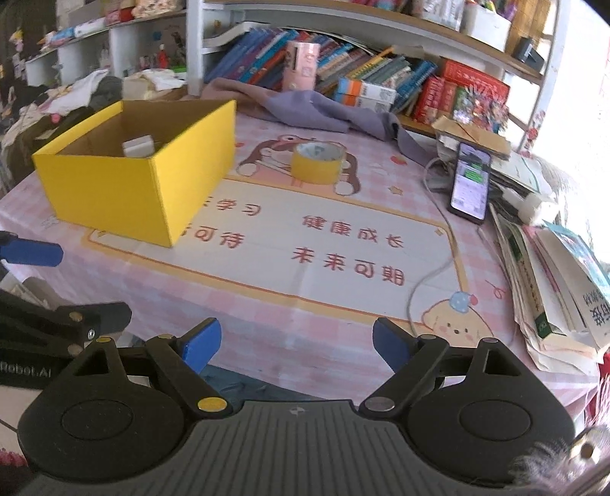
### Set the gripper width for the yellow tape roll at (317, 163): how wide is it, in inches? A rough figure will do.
Roughly 3 inches.

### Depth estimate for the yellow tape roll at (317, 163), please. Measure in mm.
411 millimeters, roughly.

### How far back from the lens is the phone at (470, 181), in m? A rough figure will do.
Roughly 0.43 meters from the viewpoint.

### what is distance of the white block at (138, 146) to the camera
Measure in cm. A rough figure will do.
38 centimeters, roughly.

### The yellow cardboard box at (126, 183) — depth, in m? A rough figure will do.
Around 0.25 meters.

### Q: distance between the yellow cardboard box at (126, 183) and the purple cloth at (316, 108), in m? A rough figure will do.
Straight line: 0.48 meters.

